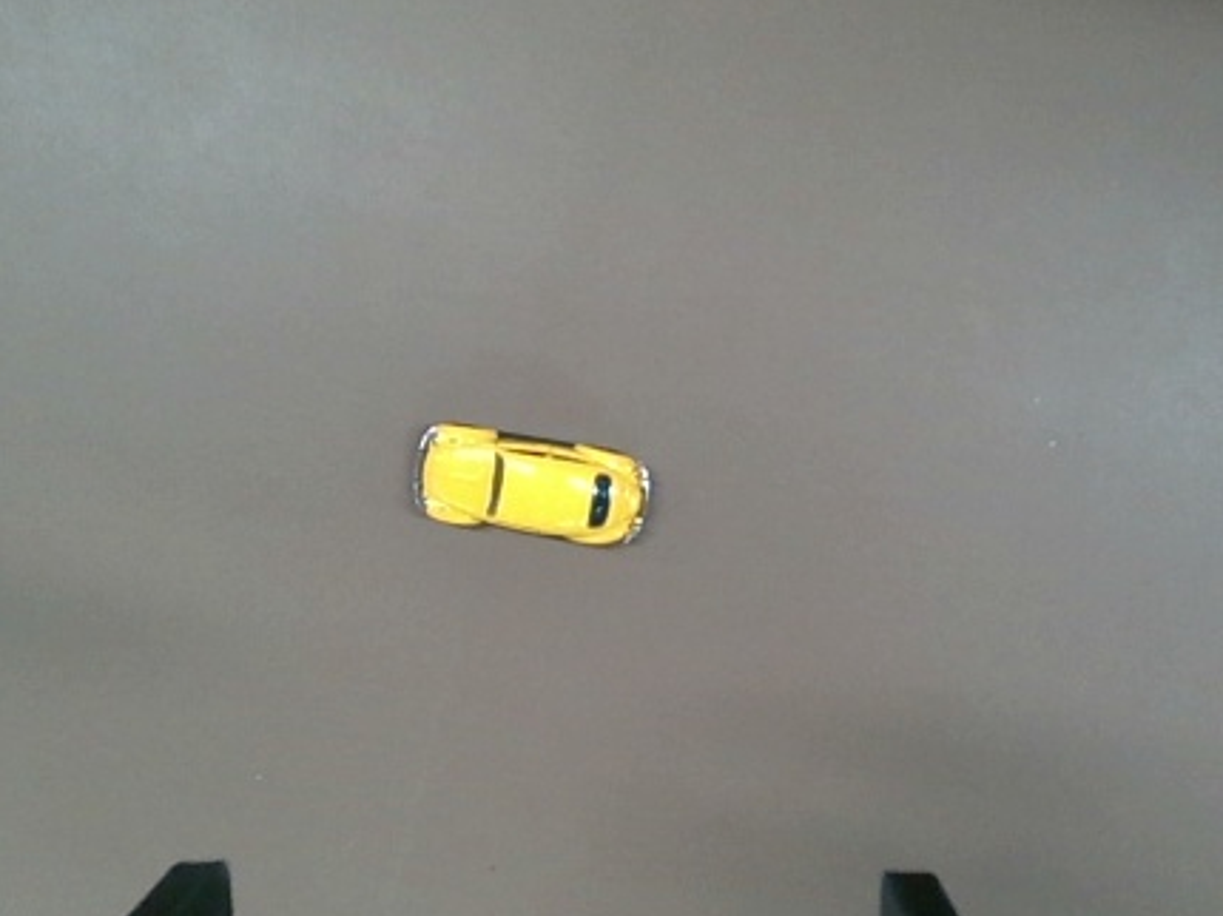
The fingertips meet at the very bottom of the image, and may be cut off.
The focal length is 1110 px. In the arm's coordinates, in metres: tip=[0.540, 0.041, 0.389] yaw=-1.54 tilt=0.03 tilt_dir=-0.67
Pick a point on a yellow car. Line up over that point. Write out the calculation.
Yellow car: pixel (482, 476)
Spot straight below the gripper: (594, 547)
Gap right in the image ≈ -0.052 m
Gap up in the image ≈ 0.036 m
Image right, in the arm's axes = (cos(yaw), sin(yaw)) = (cos(-1.54), sin(-1.54)) = (0.031, -1.000)
Image up, in the arm's axes = (-sin(yaw), cos(yaw)) = (1.000, 0.031)
Move = gap right × image right + gap up × image up = -0.052 × (0.031, -1.000) + 0.036 × (1.000, 0.031) = (0.034, 0.053) m
New position = tip + move = (0.540, 0.041) + (0.034, 0.053) = (0.574, 0.094) m
Distance to move = √(0.034² + 0.053²) = 0.063 m
Lined up already (within 0.02 m)? 0.063 ≥ 0.02, so no
